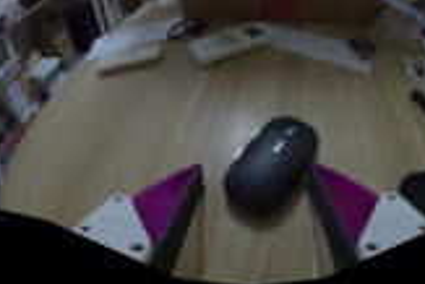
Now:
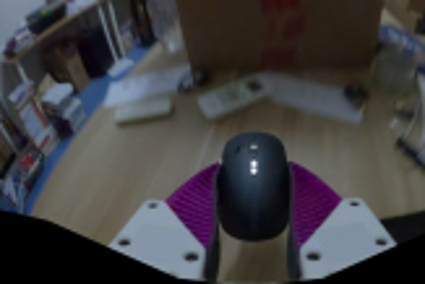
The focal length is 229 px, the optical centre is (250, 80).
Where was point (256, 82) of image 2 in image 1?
[255, 29]
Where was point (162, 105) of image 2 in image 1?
[150, 51]
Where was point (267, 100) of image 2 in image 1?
[267, 45]
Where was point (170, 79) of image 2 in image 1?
[160, 29]
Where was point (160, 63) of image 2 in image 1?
[149, 17]
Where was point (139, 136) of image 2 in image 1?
[122, 84]
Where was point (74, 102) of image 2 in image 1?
[60, 76]
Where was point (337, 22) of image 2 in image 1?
out of view
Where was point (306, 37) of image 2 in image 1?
out of view
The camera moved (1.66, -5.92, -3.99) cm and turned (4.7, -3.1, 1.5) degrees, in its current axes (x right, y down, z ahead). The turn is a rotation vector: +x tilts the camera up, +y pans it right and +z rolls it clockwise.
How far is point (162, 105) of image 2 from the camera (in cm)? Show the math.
Same point in image 1: (150, 51)
Lens distortion: too large to triangulate
Depth: about 39.1 cm
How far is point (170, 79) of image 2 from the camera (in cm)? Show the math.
Same point in image 1: (160, 29)
Lens distortion: too large to triangulate
Depth: about 48.3 cm
